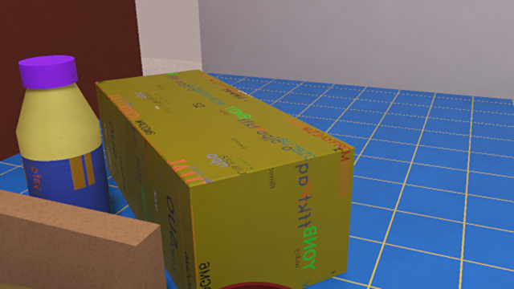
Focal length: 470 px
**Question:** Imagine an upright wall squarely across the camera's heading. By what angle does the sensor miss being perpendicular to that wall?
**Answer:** approximately 69°

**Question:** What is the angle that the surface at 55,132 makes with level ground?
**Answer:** approximately 68°

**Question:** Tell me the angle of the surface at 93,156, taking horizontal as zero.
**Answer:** approximately 90°

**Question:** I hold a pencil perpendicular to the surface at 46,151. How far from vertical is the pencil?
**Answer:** approximately 90°

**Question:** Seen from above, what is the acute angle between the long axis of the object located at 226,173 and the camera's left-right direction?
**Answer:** approximately 62°

